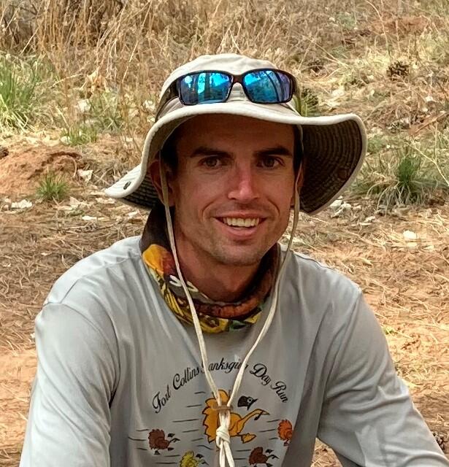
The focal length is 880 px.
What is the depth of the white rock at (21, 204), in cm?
529.7
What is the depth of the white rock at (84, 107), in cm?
678.1
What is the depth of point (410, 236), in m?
4.977
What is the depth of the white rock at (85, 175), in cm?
571.5
